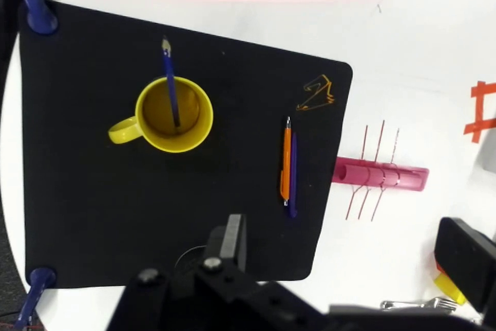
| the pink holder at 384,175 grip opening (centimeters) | 4 |
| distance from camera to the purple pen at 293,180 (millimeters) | 548 |
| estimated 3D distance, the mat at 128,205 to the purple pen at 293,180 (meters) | 0.24 |
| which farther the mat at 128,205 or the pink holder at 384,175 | pink holder |
